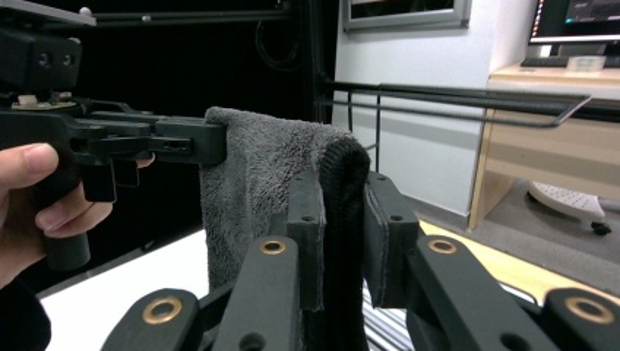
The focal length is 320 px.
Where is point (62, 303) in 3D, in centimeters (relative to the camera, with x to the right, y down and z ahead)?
(-34.2, 17.8, 43.6)

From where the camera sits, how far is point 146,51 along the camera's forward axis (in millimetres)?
1157

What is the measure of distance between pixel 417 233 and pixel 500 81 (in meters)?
1.411

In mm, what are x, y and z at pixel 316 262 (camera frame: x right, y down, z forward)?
(2, 21, 76)

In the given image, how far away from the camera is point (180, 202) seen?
157.2cm

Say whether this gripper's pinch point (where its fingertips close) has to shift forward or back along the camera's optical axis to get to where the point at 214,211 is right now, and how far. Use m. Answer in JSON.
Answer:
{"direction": "forward", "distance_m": 0.080}

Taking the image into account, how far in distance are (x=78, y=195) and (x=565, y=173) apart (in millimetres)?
1528

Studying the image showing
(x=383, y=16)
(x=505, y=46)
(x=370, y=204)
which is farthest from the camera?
(x=383, y=16)

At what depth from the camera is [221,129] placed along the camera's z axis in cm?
18.8

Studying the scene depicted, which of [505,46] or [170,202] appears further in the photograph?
[170,202]

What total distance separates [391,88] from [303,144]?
47.49 inches

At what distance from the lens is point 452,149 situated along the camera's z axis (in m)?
1.485

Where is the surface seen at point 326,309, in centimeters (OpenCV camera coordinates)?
(0.5, 3.8, 9.0)

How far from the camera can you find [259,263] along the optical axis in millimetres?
64

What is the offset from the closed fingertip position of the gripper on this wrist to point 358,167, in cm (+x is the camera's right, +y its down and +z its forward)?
(0.6, -0.9, -1.7)

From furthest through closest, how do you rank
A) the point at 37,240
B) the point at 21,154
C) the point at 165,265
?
the point at 165,265 → the point at 37,240 → the point at 21,154

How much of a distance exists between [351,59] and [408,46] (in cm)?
33.9

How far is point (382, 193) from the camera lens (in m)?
0.091

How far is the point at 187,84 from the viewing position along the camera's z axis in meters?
1.302

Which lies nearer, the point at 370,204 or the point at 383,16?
the point at 370,204

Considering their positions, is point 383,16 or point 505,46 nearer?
point 505,46

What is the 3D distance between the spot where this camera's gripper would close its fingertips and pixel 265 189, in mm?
37

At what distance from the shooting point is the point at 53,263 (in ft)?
0.701

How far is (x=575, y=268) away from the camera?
128.4 centimetres

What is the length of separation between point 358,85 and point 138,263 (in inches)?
44.27

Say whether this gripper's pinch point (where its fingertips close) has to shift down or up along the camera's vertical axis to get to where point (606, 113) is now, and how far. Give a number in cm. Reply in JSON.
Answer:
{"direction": "up", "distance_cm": 16.5}

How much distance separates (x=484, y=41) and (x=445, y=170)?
58.6 centimetres
